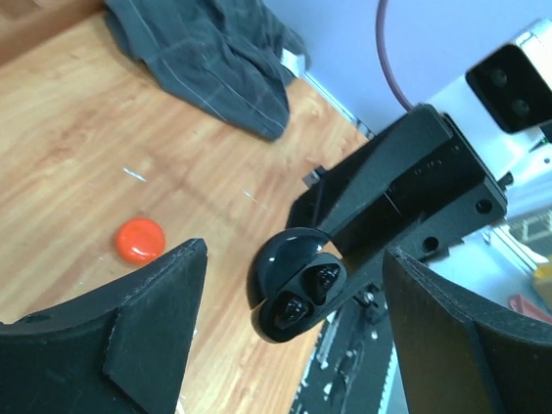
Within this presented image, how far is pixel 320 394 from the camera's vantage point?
44.8cm

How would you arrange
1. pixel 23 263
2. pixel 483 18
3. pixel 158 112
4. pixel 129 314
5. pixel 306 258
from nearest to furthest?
pixel 129 314, pixel 306 258, pixel 23 263, pixel 158 112, pixel 483 18

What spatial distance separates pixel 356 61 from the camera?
729 millimetres

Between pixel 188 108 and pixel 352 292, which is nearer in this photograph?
pixel 352 292

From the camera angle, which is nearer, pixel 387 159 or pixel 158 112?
pixel 387 159

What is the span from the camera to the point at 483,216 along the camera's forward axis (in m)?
0.19

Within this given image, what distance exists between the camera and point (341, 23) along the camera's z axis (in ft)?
2.27

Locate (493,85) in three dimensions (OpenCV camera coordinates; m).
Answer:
(0.108, -0.060, 0.183)

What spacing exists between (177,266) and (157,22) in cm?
45.7

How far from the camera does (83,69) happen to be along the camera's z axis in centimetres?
46.1

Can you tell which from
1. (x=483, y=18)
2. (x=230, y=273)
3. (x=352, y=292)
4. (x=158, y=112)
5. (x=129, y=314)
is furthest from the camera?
(x=483, y=18)

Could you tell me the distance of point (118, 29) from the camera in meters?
0.49

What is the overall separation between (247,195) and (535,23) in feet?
1.28

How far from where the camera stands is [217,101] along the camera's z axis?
533 mm

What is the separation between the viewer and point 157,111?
1.617ft

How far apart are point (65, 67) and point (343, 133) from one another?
0.44 meters

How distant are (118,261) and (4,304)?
98 mm

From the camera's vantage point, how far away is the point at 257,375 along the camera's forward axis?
0.42 metres

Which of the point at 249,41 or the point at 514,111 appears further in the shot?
the point at 249,41

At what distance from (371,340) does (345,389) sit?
0.08 metres

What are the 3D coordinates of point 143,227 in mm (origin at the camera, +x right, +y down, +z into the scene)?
(-136, 21, 399)

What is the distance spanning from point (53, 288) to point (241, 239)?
0.21 metres

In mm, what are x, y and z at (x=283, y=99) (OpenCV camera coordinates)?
(11, -165, 582)
